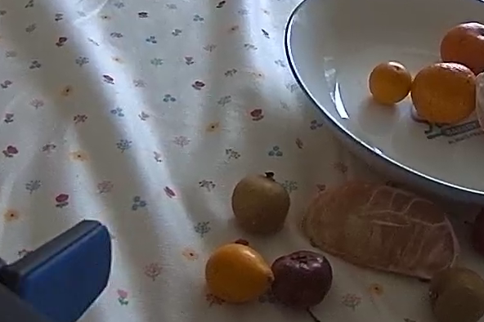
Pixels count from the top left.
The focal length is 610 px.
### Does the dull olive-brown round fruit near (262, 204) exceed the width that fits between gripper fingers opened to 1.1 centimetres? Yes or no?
Yes.

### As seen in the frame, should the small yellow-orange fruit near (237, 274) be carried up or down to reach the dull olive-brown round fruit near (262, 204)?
Up.

